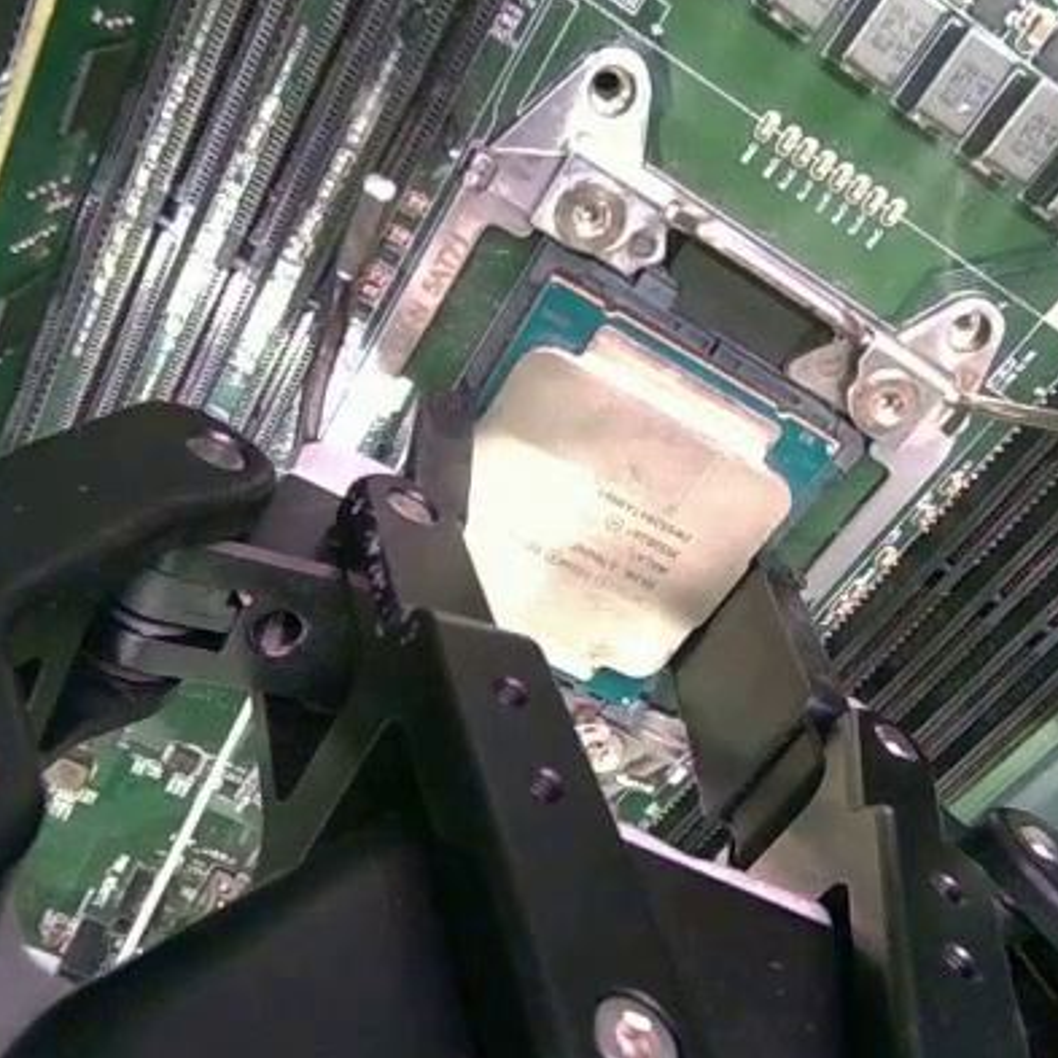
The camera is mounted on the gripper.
Please estimate the real-world length of the dark socket at (747, 310), taking its longest visible dimension. In centimeters, please. Reply in plain English. -> That's around 2 cm.
Tell me the distance between the cpu at (628, 512) and the dark socket at (747, 310). In centimeters, please. Reply in plain English. -> Somewhere around 3 cm.
If I'm looking through this camera, how far away is the dark socket at (747, 310)? In centimeters, please. Reply in plain English. -> Roughly 14 cm.
Compute the depth of the cpu at (628, 512) in camera coordinates. In centimeters, please. Reply in plain English. -> The camera is 15 cm from the cpu at (628, 512).
